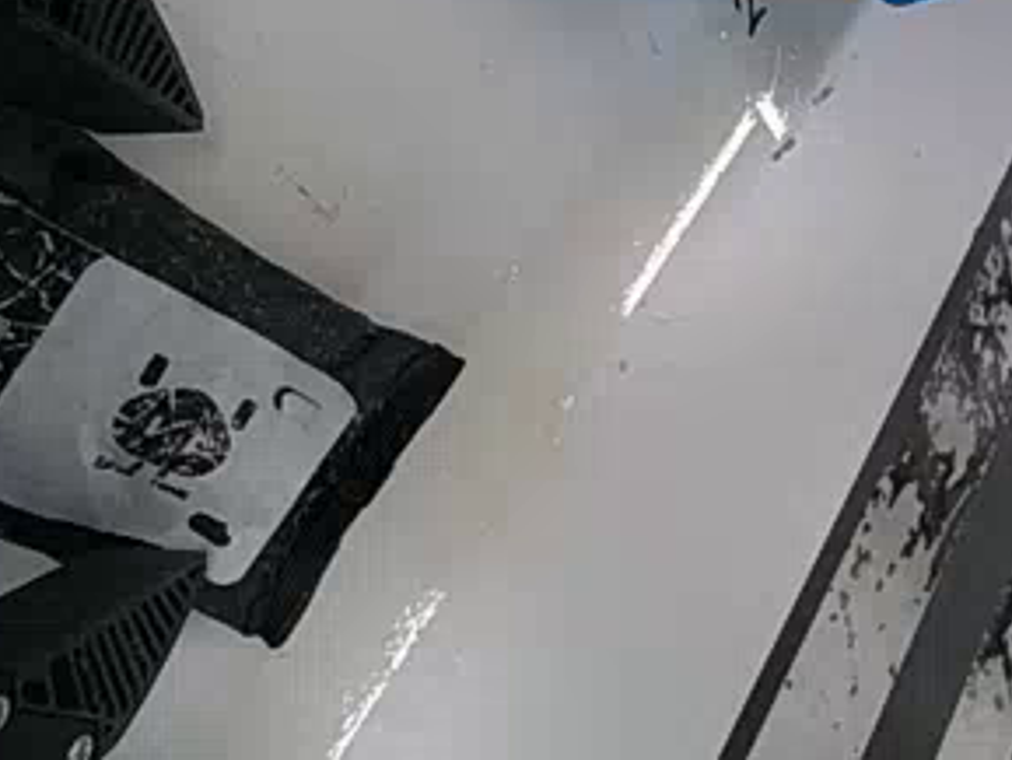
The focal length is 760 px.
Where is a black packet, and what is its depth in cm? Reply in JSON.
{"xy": [26, 253], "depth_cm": 15.3}
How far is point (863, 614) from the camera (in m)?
1.706
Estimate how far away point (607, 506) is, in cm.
27.3
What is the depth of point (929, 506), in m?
1.831
